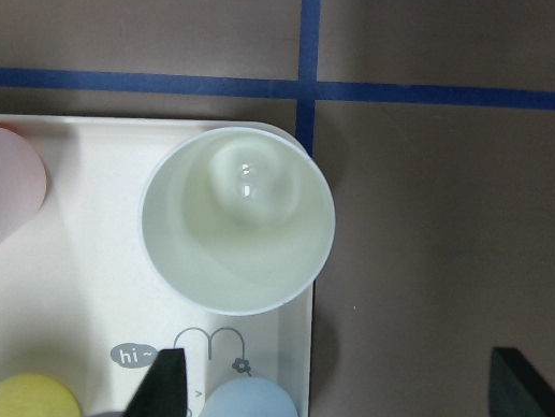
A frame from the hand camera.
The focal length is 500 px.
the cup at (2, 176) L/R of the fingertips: Left.
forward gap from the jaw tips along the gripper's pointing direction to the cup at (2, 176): 70 mm.
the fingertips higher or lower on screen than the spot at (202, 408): Higher.
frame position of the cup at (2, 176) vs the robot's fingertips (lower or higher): Higher.
